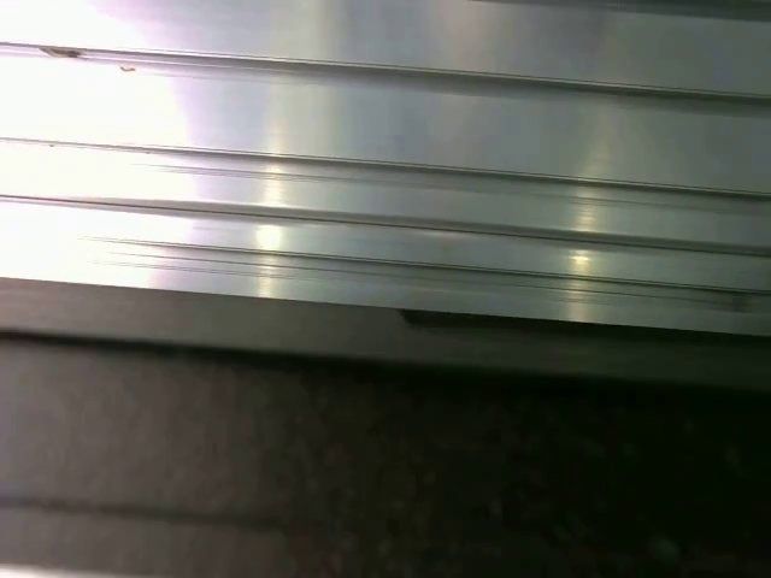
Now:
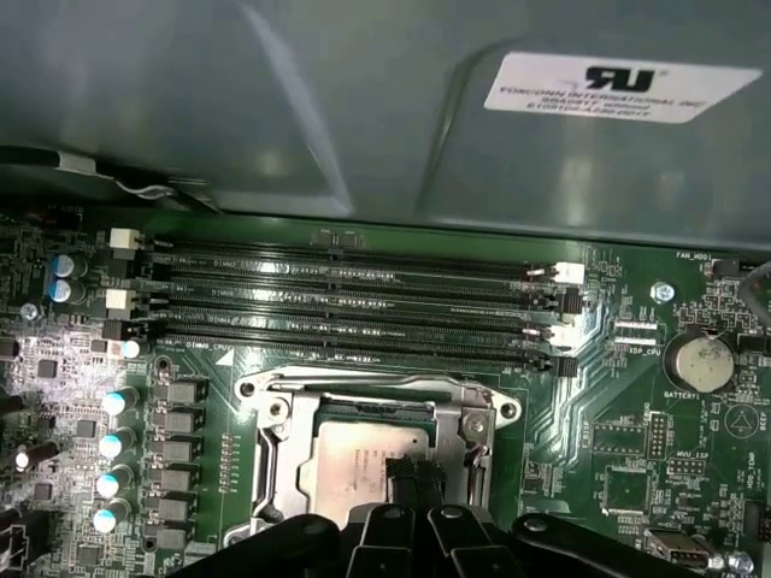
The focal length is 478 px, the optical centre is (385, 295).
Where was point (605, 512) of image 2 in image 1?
out of view
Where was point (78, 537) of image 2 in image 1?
out of view
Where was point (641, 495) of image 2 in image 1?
out of view
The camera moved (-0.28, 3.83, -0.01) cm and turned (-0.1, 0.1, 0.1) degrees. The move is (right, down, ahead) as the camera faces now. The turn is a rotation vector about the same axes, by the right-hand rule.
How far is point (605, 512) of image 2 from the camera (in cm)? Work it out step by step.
Same point in image 1: out of view, so can't triangulate
Depth by eye ≈ 16.9 cm
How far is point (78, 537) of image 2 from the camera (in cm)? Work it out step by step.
Same point in image 1: out of view, so can't triangulate
Depth by eye ≈ 17.1 cm
